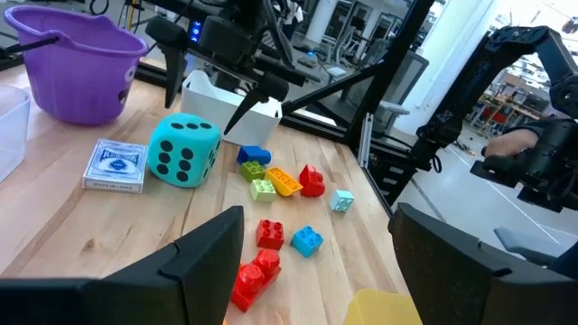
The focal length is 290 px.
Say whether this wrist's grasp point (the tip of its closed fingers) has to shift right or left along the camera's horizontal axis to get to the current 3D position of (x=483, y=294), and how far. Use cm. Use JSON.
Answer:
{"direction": "right", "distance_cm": 3.1}

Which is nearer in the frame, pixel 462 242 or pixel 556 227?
pixel 462 242

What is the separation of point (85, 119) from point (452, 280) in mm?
525

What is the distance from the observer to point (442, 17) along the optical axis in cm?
318.0

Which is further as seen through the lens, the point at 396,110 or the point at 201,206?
the point at 396,110

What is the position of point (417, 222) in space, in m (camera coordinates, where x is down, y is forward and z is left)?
(0.017, 0.087, -0.038)

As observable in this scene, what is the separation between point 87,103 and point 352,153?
1.981ft

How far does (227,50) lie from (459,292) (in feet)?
1.069

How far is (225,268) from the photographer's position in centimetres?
8.4

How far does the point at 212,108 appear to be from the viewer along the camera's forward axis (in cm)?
53.0

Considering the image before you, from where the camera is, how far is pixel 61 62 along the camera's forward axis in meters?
0.378

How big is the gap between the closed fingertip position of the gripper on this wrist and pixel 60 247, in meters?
0.298

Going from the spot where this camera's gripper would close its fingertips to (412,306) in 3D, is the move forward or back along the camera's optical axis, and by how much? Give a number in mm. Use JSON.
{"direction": "forward", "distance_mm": 196}

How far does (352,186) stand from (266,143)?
0.208 meters

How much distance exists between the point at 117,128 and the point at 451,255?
0.534 metres

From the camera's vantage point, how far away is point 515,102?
150.51 inches

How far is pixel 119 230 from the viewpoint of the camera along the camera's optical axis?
323 millimetres

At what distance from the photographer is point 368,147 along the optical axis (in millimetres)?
784

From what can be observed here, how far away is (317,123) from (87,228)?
2.106 feet

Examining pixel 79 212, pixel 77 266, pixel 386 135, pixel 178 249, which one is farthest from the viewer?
pixel 386 135

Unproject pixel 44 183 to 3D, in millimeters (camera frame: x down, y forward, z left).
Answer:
(21, 337, 288)

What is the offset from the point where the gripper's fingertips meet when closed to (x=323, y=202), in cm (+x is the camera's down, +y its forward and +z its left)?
(4.8, 42.2, -4.8)

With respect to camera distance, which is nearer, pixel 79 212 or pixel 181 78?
pixel 79 212

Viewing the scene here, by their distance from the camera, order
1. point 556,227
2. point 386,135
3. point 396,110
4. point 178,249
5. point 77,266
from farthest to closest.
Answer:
point 556,227 → point 396,110 → point 386,135 → point 77,266 → point 178,249

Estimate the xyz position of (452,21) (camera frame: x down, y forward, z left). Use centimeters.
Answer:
(-159.3, 319.5, -178.1)

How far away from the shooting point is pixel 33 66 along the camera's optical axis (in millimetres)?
386

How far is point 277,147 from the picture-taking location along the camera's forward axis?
0.659m
